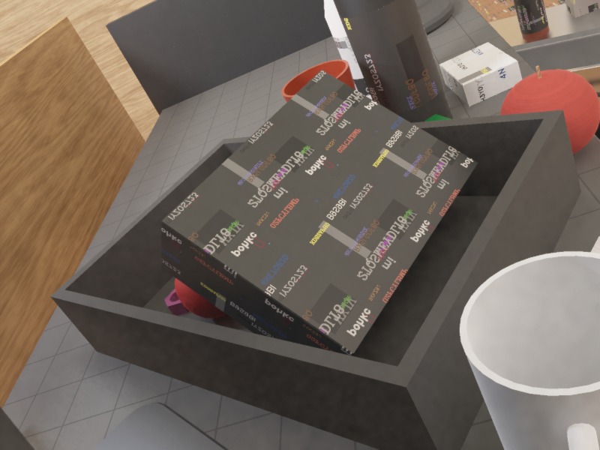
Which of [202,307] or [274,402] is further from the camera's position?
[202,307]

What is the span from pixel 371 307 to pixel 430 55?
0.340m

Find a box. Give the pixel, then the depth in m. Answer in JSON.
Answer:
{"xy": [314, 217], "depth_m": 0.425}

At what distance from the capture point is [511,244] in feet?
1.268

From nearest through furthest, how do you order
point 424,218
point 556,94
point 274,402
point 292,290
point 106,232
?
point 292,290 → point 274,402 → point 424,218 → point 556,94 → point 106,232

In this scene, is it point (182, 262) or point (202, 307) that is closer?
point (182, 262)

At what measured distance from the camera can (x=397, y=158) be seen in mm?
471

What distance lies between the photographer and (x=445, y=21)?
92.4 centimetres

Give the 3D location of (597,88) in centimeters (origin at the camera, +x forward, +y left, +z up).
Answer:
(130.0, -63.6, 29.3)

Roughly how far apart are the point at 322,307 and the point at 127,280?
0.936ft

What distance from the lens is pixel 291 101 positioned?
485 millimetres

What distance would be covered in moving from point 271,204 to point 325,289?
2.90 inches

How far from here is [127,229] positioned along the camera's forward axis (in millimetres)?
607

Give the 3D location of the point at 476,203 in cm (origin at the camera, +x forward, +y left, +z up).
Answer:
(52.2, -15.2, 1.8)

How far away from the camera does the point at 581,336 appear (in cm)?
29.9

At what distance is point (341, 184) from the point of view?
0.446m

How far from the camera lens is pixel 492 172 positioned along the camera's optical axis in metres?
0.504

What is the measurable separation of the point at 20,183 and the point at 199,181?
333 millimetres
